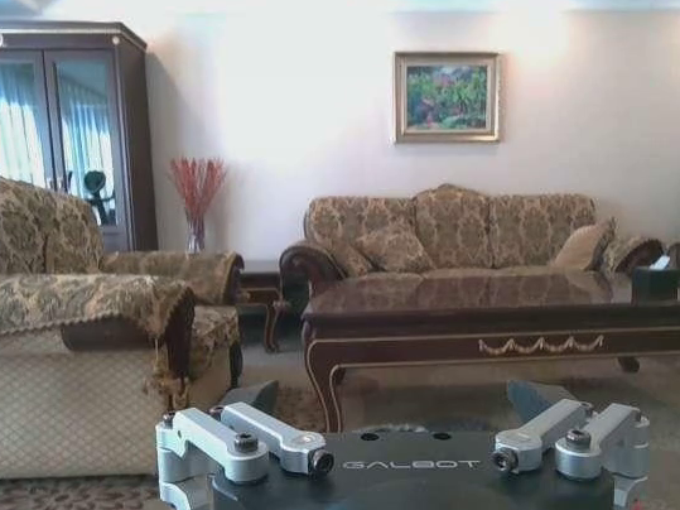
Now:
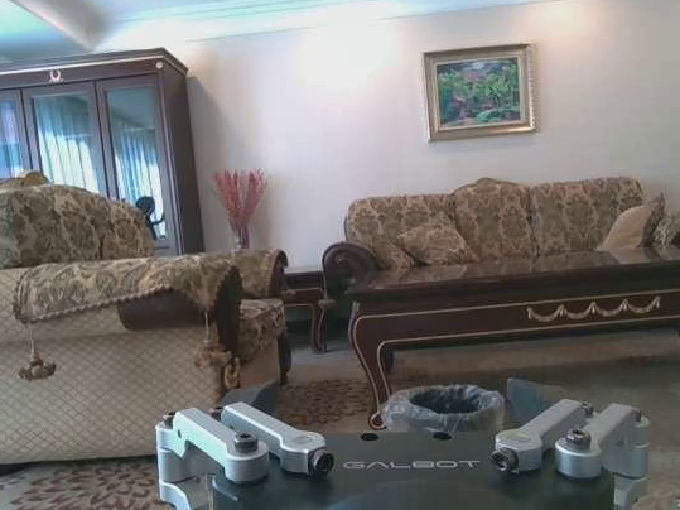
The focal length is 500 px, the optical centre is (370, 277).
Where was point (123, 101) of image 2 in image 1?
[73, 74]
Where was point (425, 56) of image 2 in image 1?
[397, 55]
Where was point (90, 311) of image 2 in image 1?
[30, 332]
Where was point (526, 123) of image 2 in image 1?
[491, 132]
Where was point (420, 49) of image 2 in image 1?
[392, 48]
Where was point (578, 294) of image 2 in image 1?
[528, 329]
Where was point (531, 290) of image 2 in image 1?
[484, 323]
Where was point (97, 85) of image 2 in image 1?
[45, 55]
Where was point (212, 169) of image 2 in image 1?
[169, 153]
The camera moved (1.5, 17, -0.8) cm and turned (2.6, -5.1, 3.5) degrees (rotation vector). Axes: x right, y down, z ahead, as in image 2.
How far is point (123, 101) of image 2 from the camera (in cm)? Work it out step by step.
In image 1: (73, 74)
Lens distortion: small
With the camera's turn undone = (73, 74) rotated by (-2.6, 5.1, -3.5) degrees = (124, 125)
Shift in y = 125 − 101 = 24 px
Pixels from centre = 125 − 277 = -152 px
Depth = (focal length × move down − pixels from centre × move ahead) ÷ shift = (500 × 17 − (-152) × (-0.8)) ÷ 24 = (8500 − 121.6) ÷ 24 = 8378.4 ÷ 24 = 349.1 cm
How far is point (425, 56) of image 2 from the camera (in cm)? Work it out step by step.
In image 1: (397, 55)
Lens distortion: small
With the camera's turn undone = (397, 55) rotated by (-2.6, 5.1, -3.5) degrees = (428, 78)
Shift in y = 78 − 56 = 22 px
Pixels from centre = 78 − 277 = -199 px
Depth = (focal length × move down − pixels from centre × move ahead) ÷ shift = (500 × 17 − (-199) × (-0.8)) ÷ 22 = (8500 − 159.2) ÷ 22 = 8340.8 ÷ 22 = 379.1 cm
